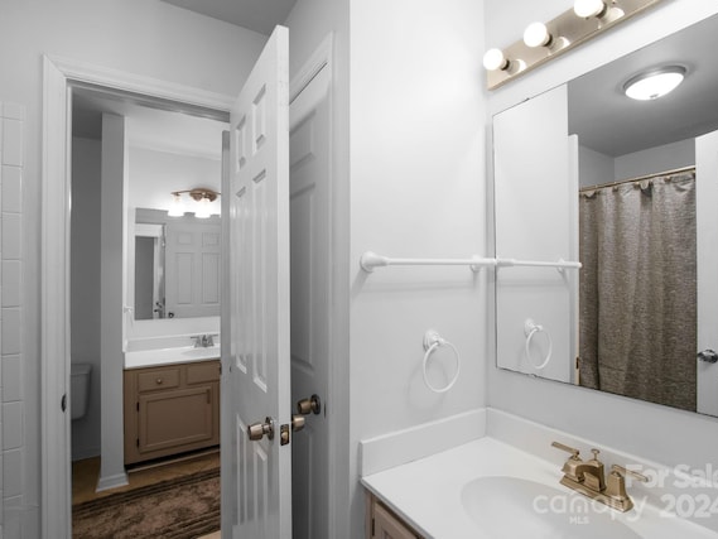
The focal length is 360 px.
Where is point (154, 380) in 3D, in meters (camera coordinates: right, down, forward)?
(-1.50, 0.81, 2.62)

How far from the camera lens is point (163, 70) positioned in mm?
1486

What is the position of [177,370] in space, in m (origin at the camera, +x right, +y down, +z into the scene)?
(-1.37, 0.76, 2.70)

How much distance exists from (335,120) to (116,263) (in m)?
2.11

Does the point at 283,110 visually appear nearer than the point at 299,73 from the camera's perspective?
Yes

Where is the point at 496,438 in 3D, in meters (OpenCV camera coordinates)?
(0.49, 0.60, 1.30)

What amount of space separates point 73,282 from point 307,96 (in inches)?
103

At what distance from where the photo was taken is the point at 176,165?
340cm

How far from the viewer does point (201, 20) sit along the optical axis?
1560 millimetres

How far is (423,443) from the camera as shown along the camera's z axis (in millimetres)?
1157

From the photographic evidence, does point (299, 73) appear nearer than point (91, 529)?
Yes

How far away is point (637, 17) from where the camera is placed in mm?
976

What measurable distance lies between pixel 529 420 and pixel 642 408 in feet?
1.13

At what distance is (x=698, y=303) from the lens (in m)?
0.86

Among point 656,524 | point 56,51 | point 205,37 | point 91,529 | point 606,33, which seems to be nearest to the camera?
point 656,524

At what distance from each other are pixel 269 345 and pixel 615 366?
3.16 feet

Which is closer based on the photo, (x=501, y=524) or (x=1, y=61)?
(x=501, y=524)

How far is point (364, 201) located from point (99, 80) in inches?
45.4

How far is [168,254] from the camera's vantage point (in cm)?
333

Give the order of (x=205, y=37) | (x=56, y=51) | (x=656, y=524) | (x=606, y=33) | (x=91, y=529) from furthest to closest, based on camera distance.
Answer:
(x=91, y=529) > (x=205, y=37) > (x=56, y=51) > (x=606, y=33) > (x=656, y=524)

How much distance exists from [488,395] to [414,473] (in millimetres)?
449

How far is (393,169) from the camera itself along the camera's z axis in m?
1.13

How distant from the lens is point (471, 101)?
132cm
